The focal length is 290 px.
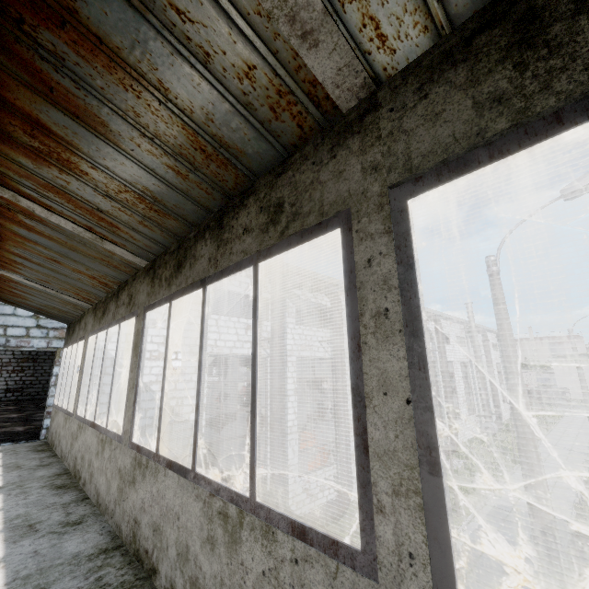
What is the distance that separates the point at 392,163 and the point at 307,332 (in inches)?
538

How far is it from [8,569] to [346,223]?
3876 mm

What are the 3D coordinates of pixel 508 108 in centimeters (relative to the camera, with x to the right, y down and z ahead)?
(74, -64, 101)

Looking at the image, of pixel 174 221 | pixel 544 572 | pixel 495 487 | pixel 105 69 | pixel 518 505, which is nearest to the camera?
pixel 105 69

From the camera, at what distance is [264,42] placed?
55.0 inches

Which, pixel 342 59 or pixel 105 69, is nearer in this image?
pixel 342 59

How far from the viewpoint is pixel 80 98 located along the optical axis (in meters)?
1.85

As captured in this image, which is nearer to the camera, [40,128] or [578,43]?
[578,43]

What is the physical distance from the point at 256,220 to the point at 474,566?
13503 millimetres

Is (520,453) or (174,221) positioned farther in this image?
(520,453)

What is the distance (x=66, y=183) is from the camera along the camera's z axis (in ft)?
8.65

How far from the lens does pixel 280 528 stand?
57.1 inches

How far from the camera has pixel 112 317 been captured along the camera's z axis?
14.9 ft

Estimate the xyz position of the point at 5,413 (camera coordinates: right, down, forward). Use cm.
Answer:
(-1259, 520, 1285)

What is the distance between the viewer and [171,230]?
9.73 feet

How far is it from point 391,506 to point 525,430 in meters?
7.35

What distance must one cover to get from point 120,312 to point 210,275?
8.67ft

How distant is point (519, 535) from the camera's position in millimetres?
11336

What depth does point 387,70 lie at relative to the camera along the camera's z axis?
1396 mm

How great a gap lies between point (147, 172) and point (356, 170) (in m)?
1.72

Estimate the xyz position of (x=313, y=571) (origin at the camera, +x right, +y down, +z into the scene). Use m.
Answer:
(0.08, 1.20, 1.27)

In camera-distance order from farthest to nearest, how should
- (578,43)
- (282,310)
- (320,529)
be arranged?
(282,310), (320,529), (578,43)

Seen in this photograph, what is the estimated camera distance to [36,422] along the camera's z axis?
1013 centimetres
